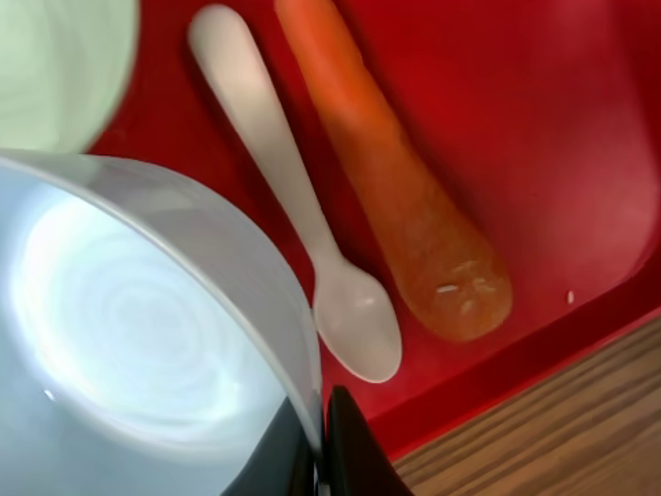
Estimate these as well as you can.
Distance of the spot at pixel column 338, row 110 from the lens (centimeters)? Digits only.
15.9
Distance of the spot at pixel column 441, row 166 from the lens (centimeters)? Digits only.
18.9
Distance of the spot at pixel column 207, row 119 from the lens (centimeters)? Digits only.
16.9
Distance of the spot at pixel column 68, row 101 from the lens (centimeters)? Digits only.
15.8
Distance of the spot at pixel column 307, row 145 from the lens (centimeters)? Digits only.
17.6
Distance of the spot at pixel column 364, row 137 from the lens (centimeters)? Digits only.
16.0
